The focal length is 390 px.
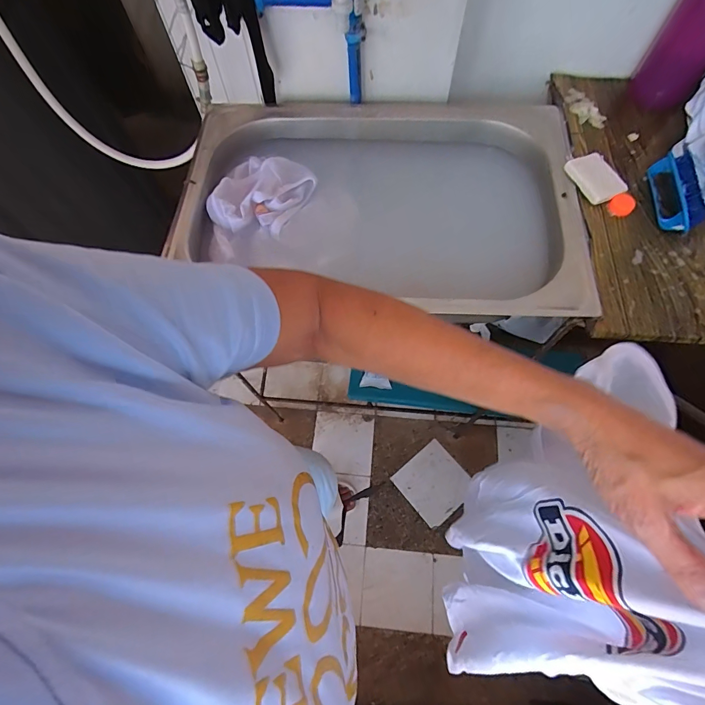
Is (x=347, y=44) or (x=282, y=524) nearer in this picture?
(x=282, y=524)

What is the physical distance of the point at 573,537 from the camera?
38.0 centimetres

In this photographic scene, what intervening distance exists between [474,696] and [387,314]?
119.9 centimetres

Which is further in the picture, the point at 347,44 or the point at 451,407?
the point at 451,407

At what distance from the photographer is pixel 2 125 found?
2.693 feet

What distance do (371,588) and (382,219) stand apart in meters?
1.007

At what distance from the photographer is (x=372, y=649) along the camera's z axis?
1.052 m

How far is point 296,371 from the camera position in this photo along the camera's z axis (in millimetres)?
1353

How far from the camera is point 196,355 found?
0.679 ft

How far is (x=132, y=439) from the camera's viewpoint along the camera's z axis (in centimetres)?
16.1

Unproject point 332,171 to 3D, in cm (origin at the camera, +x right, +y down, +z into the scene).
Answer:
(-3.7, -33.8, 72.2)

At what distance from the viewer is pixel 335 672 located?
21.2 cm

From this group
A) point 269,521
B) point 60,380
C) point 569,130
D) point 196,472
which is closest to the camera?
point 60,380

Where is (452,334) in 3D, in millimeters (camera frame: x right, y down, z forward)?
(74, -13, 287)

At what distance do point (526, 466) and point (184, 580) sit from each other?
0.574 meters

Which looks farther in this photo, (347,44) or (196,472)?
(347,44)

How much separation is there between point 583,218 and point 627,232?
0.062 meters

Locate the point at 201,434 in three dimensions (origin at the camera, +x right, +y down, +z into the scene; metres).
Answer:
(-0.075, 0.041, 0.193)

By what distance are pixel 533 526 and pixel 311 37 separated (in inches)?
28.97

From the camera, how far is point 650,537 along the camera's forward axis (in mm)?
218

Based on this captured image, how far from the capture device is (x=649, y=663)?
0.868ft

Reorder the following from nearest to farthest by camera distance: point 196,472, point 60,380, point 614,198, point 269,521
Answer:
point 60,380 < point 196,472 < point 269,521 < point 614,198

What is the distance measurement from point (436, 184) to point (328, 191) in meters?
0.205
